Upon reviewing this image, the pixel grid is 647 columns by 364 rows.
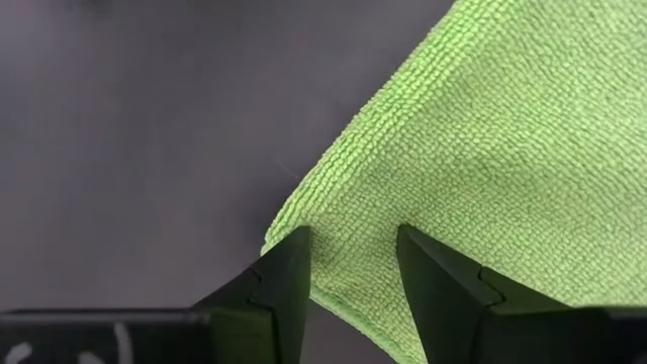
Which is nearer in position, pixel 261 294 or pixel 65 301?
pixel 261 294

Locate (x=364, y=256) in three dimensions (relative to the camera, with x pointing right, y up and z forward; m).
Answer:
(0.013, -0.025, 0.113)

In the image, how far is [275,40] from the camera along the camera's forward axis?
0.111 m

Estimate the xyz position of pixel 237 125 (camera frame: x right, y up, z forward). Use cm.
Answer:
(-3.2, 2.1, 11.7)

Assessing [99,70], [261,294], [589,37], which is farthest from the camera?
[99,70]

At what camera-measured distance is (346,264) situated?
0.114 m

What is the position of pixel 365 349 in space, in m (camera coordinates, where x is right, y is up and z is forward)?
(0.015, -0.061, 0.122)

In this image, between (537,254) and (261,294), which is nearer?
(261,294)

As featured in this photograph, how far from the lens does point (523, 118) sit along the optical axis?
10.4 centimetres

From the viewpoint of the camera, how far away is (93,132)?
12.6 cm

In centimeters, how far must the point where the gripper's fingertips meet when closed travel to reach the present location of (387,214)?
1.4

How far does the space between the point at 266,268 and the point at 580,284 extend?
0.110m

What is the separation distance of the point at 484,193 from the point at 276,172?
7.1 centimetres

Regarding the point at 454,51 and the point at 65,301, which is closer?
the point at 454,51

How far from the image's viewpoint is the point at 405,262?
3.81 inches

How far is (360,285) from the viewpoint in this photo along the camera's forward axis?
4.56 inches

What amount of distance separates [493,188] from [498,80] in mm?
35

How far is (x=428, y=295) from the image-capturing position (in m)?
0.081

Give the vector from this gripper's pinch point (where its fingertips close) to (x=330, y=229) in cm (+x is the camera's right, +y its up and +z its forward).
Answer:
(-0.9, 0.4, 0.0)

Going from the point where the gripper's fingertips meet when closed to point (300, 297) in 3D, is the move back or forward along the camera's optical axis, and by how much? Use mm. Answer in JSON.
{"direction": "back", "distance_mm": 26}

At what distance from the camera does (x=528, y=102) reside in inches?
4.07

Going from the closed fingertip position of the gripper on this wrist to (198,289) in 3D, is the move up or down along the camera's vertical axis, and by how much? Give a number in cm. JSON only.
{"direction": "down", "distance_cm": 2.2}

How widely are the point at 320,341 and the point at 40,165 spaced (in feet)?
0.436

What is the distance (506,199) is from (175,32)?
0.129 meters

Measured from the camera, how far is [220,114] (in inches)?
4.61

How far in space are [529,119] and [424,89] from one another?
0.118 feet

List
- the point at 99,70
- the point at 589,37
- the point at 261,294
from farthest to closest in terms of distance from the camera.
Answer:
the point at 99,70 > the point at 589,37 > the point at 261,294
